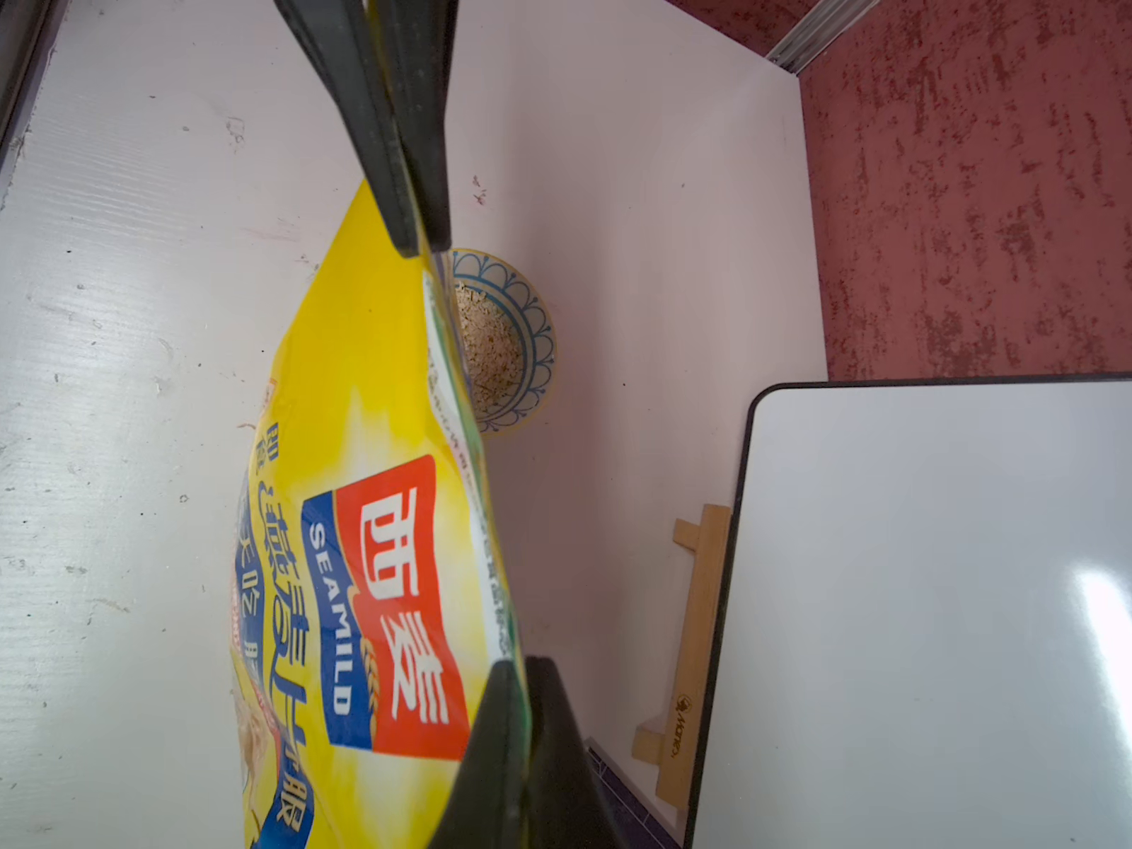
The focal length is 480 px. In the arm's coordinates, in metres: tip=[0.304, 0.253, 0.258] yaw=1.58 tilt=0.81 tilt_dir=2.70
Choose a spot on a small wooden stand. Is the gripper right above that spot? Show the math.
Small wooden stand: at (670, 750)
Going straight down, the gripper lands at: (521, 687)
Error right in the picture ≈ 0.201 m
Error up in the picture ≈ -0.097 m
Picture right, in the arm's axes = (cos(yaw), sin(yaw)) = (cos(1.58), sin(1.58)) = (-0.009, 1.000)
Picture up, in the arm's axes = (-sin(yaw), cos(yaw)) = (-1.000, -0.009)
Move = error right × picture right + error up × picture up = 0.201 × (-0.009, 1.000) + (-0.097) × (-1.000, -0.009) = (0.095, 0.202) m
New position = tip + move = (0.304, 0.253) + (0.095, 0.202) = (0.399, 0.455) m
Distance to move = √(0.095² + 0.202²) = 0.223 m
Lined up (within 0.02 m)? 0.223 ≥ 0.02, so no
